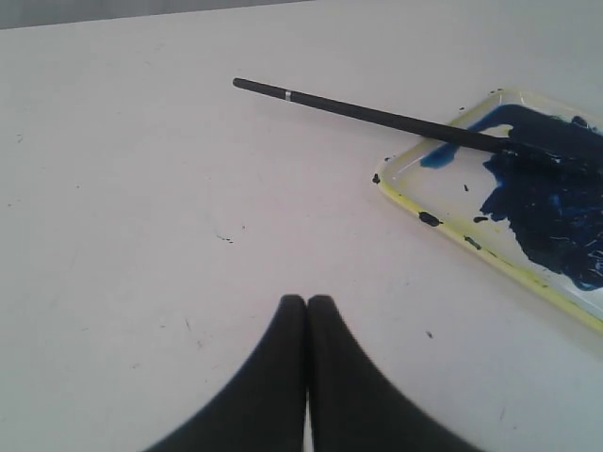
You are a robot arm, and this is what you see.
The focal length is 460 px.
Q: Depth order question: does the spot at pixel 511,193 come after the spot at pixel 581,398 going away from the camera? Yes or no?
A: Yes.
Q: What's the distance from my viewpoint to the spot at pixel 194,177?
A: About 37.8 cm.
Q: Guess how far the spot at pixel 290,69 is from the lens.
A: About 50.5 cm.
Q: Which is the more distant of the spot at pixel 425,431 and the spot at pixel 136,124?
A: The spot at pixel 136,124.
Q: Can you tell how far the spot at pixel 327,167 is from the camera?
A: About 37.5 cm.
